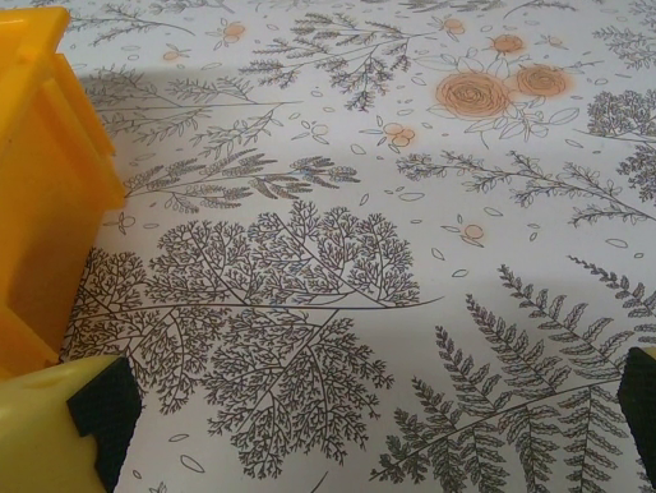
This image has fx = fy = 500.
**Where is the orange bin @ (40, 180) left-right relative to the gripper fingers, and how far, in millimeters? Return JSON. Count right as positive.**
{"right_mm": -113}

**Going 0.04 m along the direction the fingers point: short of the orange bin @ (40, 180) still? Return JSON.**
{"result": true}

